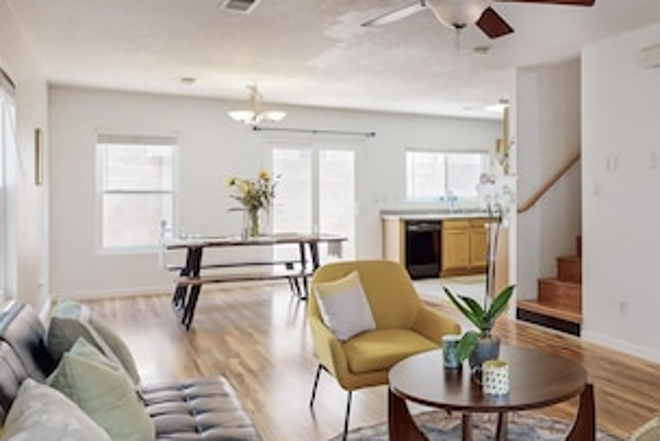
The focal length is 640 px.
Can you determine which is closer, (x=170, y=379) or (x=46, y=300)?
(x=170, y=379)

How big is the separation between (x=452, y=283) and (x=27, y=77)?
17.8 ft

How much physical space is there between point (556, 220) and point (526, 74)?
147cm

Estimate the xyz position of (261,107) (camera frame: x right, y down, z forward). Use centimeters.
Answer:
(-80, -145, 842)

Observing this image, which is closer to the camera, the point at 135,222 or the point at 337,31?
the point at 337,31

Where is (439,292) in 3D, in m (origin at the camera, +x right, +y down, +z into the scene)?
(1.39, 0.89, 7.85)

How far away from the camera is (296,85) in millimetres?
7168

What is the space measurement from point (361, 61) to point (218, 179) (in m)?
3.41

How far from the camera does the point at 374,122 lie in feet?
30.5

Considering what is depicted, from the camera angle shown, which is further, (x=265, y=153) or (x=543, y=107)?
(x=265, y=153)

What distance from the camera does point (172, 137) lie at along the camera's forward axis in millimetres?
8367

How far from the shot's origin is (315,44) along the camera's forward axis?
5.11 metres

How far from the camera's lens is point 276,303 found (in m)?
7.49

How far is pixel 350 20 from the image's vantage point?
4366 mm

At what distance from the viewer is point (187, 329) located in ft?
20.6

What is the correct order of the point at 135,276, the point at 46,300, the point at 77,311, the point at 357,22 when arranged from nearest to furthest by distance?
the point at 77,311, the point at 357,22, the point at 46,300, the point at 135,276

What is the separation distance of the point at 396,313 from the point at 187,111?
5412mm

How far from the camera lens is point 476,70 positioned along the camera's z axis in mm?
5969

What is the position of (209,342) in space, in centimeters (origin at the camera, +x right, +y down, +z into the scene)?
(-95, 101, 572)

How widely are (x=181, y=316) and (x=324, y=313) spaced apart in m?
3.38

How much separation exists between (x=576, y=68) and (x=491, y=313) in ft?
13.8

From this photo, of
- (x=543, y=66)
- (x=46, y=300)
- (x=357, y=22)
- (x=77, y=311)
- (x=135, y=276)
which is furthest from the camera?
(x=135, y=276)

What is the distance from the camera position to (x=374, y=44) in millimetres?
5008
